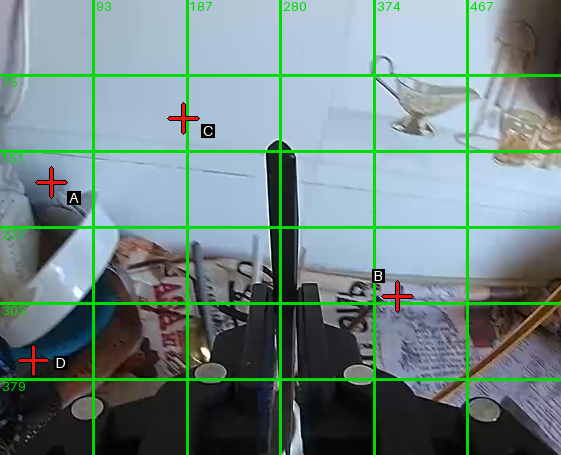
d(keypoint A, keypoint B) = 46.4 centimetres
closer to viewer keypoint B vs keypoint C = Keypoint C
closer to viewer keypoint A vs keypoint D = Keypoint D
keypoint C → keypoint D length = 29.6 centimetres
